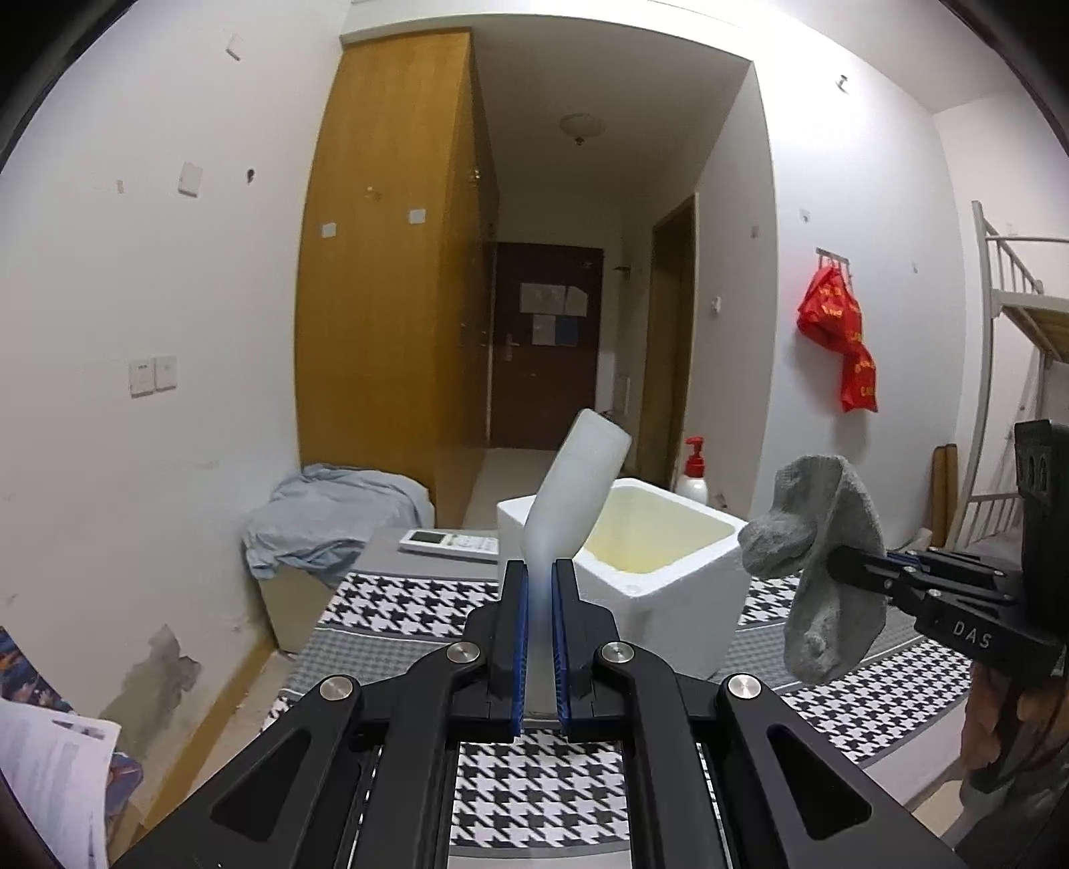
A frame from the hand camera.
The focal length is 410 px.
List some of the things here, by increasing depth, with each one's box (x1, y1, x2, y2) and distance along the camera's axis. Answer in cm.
- gray cloth: [739, 456, 887, 685], 18.6 cm
- white foam box: [497, 479, 751, 678], 26.1 cm
- white remote control: [398, 529, 498, 562], 59.7 cm
- red plastic bag: [797, 263, 878, 412], 118.9 cm
- gray cloth: [243, 464, 434, 588], 119.3 cm
- wooden wardrobe: [295, 31, 498, 527], 140.0 cm
- brown door: [635, 198, 695, 487], 289.1 cm
- white paper sheet: [520, 283, 567, 315], 378.6 cm
- brown door: [490, 243, 603, 450], 379.7 cm
- white paper sheet: [563, 286, 588, 317], 380.9 cm
- white paper sheet: [532, 314, 556, 346], 388.1 cm

